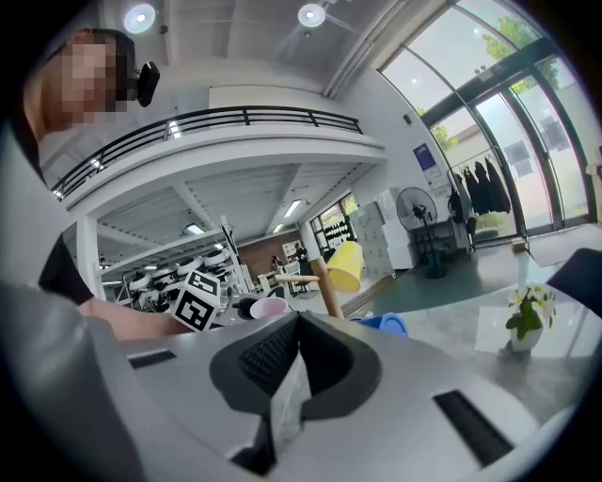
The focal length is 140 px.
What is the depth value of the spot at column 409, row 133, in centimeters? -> 197 centimeters.
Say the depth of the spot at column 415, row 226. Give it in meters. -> 2.32 meters.
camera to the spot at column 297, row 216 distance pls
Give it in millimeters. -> 4909 millimeters.
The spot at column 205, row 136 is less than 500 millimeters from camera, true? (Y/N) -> N.
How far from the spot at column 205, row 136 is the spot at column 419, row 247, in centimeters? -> 399 centimeters.
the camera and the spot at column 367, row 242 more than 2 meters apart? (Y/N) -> Y.
